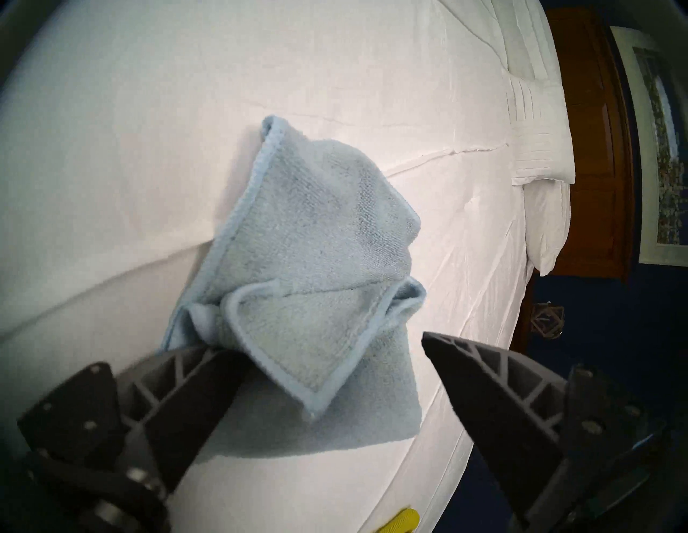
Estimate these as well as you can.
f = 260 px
### closer one? point (219, 305) / the pale blue towel near (298, 260)
Reply in plain English.
Point (219, 305) is closer to the camera.

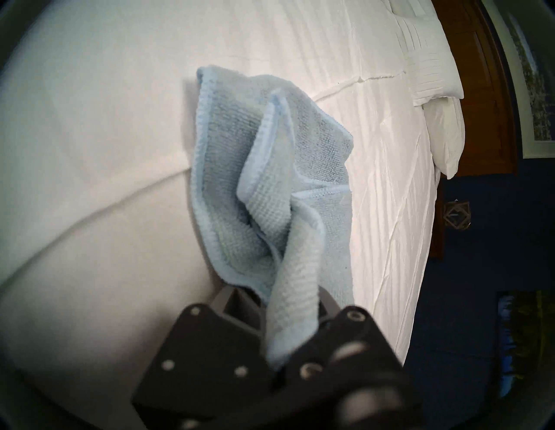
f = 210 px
### closer one? the light blue towel near (270, 179) / point (76, 208)
Reply in plain English.
Point (76, 208) is closer to the camera.

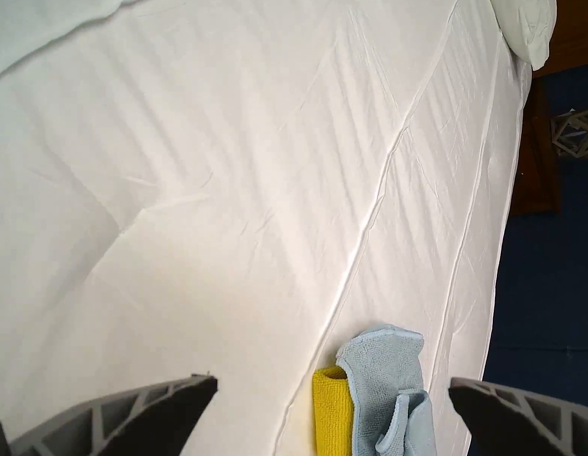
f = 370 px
### closer one? point (461, 161) / point (359, 76)
Reply in plain English.
Point (359, 76) is closer to the camera.

